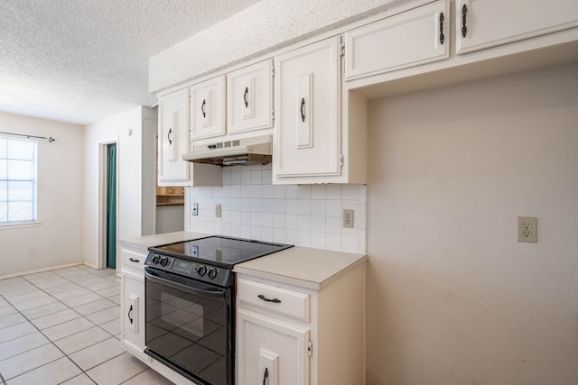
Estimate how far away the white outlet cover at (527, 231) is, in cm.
136.0
